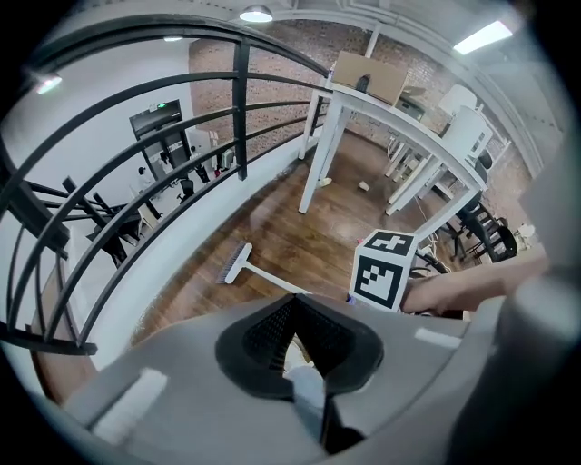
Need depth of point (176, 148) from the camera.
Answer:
4048 millimetres
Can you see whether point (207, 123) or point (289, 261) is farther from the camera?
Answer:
point (207, 123)
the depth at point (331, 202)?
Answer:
1100 millimetres
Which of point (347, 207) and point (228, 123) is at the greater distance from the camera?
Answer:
point (228, 123)
